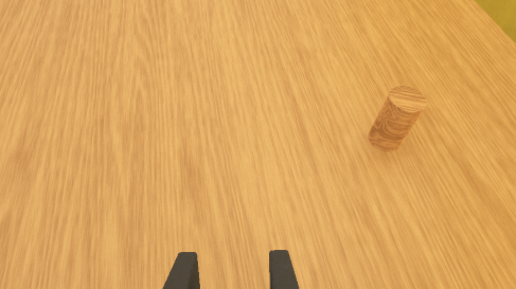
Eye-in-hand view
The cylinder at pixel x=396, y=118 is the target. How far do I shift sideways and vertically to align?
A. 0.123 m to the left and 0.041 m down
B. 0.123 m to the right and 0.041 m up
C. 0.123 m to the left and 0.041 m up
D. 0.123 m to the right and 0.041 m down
B
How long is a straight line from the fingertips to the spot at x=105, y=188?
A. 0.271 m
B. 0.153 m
B
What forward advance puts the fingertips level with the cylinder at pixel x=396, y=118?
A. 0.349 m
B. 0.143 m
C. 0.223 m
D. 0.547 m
B
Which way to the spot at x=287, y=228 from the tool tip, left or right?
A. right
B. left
A
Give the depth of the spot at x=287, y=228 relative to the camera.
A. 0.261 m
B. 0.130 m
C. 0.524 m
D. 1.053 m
A
